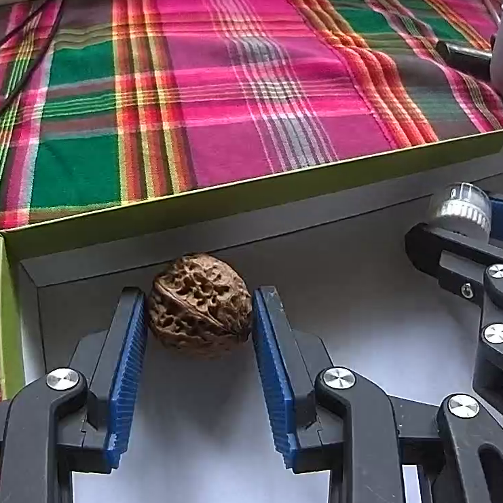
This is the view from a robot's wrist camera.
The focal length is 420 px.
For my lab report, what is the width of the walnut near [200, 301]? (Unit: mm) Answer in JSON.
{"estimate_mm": 29}

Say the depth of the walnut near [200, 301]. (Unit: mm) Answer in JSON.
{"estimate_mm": 106}

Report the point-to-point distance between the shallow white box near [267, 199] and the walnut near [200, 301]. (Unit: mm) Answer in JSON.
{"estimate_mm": 43}

